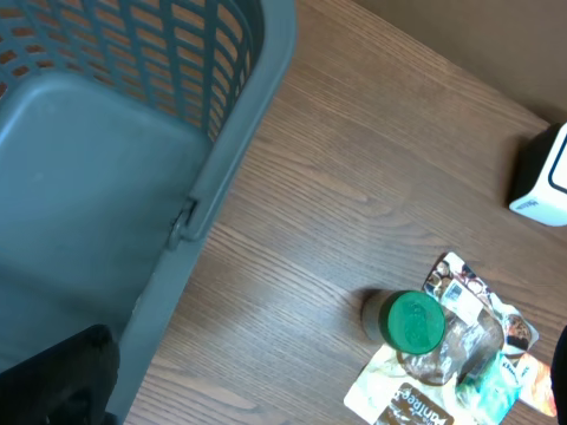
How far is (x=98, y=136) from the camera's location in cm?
45.3

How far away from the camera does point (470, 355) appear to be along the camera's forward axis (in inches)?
17.51

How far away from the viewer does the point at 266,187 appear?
484 millimetres

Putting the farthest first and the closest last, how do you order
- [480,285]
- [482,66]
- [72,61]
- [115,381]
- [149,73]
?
[482,66] → [480,285] → [72,61] → [149,73] → [115,381]

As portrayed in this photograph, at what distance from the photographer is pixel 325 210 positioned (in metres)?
0.489

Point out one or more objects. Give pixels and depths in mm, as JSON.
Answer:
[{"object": "grey basket", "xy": [228, 141], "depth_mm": 203}]

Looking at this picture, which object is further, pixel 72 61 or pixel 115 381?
pixel 72 61

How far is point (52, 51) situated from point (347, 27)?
368 millimetres

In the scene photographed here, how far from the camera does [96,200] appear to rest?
1.447 feet

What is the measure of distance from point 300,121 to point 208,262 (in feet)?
0.709

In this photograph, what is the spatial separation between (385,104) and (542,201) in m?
0.244

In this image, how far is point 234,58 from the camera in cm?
30.8

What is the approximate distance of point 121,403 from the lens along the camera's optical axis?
0.177 meters

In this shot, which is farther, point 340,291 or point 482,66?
point 482,66

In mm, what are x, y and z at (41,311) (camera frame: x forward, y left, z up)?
(412, 248, -102)

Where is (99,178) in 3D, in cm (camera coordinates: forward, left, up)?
(44.6, 20.5, 3.8)

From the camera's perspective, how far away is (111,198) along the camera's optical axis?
0.443 meters

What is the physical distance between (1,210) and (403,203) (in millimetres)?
466
